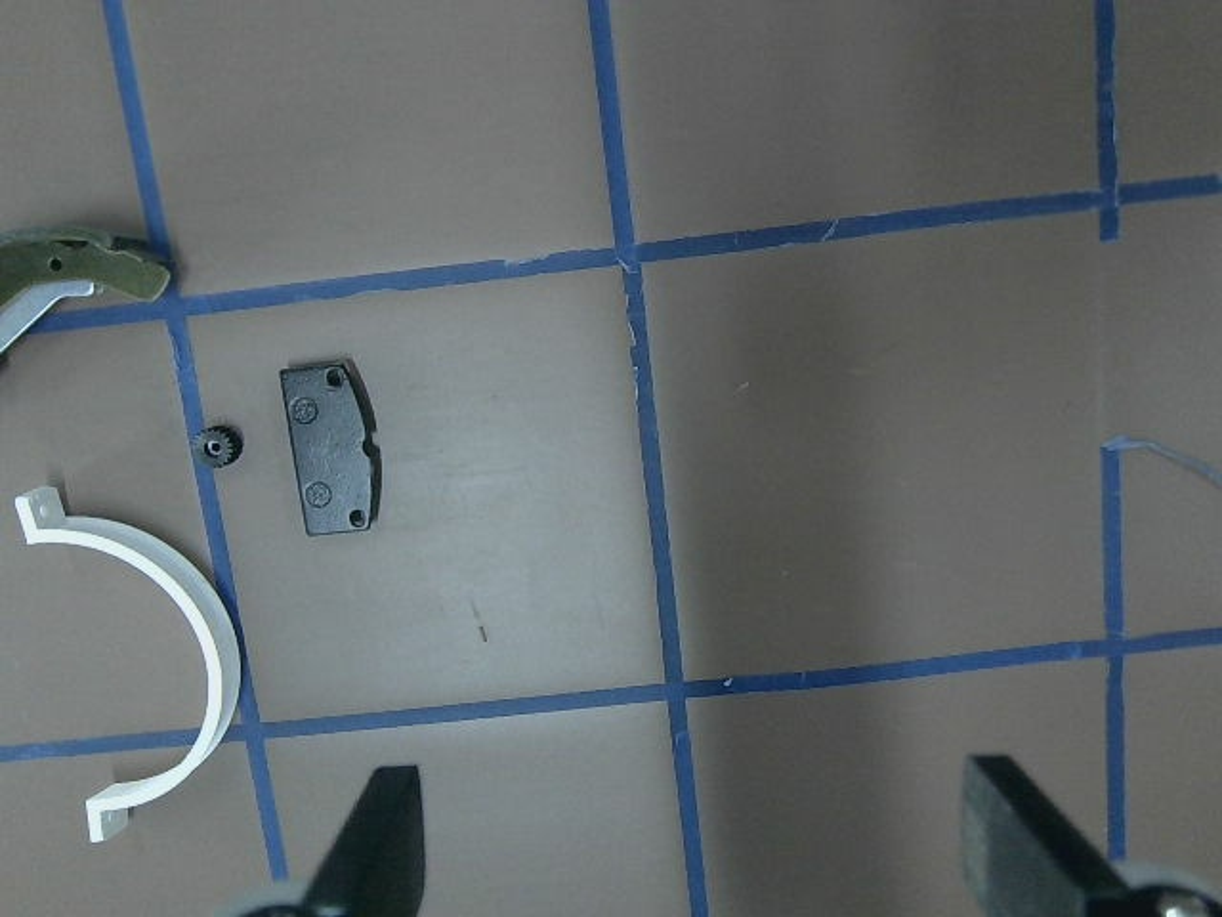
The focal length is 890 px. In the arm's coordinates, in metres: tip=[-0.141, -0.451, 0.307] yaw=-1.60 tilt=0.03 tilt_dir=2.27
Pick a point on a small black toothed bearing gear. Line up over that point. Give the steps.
Small black toothed bearing gear: at (218, 444)
Where the gripper would land: (654, 492)
Offset right in the image ≈ -0.228 m
Offset up in the image ≈ 0.031 m
Image right, in the arm's axes = (cos(yaw), sin(yaw)) = (cos(-1.60), sin(-1.60)) = (-0.029, -1.000)
Image up, in the arm's axes = (-sin(yaw), cos(yaw)) = (1.000, -0.029)
Move = offset right × image right + offset up × image up = -0.228 × (-0.029, -1.000) + 0.031 × (1.000, -0.029) = (0.038, 0.227) m
Target = tip + move = (-0.141, -0.451) + (0.038, 0.227) = (-0.103, -0.224) m
Length of the move = √(0.038² + 0.227²) = 0.230 m
Already lined up (within 0.02 m)? 0.230 ≥ 0.02, so no
